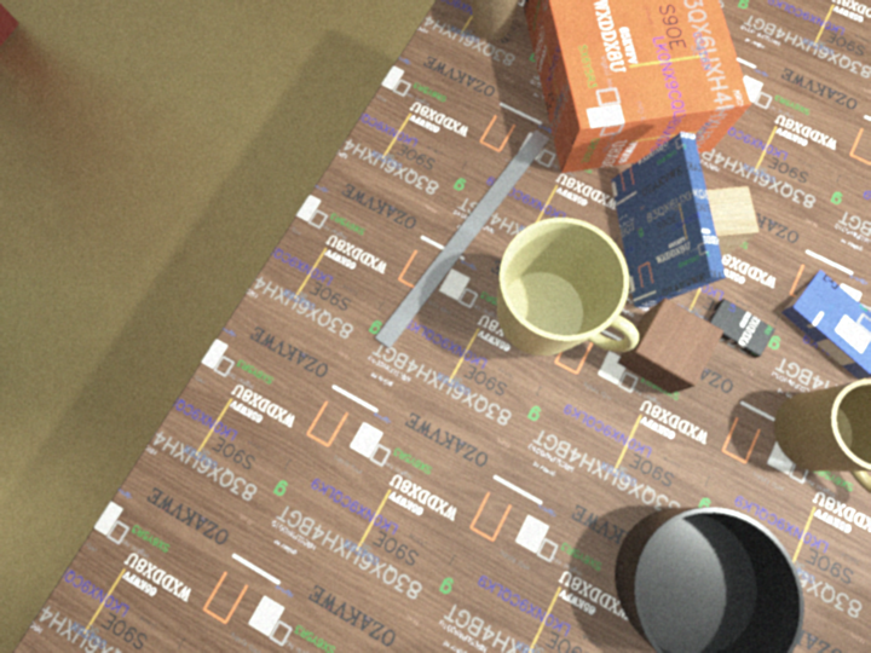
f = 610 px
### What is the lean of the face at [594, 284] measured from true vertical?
5 degrees

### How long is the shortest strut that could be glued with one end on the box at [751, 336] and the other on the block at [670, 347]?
17mm

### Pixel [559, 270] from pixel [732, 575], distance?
293mm

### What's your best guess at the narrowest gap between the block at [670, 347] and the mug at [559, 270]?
4mm

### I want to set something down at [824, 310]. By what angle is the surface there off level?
18 degrees

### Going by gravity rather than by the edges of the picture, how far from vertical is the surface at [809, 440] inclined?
0 degrees

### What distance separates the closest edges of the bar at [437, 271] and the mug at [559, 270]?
51mm

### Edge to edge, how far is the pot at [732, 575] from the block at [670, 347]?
94mm

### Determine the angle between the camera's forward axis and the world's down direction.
13 degrees

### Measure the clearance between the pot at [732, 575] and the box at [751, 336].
145mm

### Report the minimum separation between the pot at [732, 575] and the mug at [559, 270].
130mm

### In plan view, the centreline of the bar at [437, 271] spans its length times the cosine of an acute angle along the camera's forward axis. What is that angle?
36 degrees

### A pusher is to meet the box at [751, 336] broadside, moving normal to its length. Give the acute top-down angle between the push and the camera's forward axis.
34 degrees

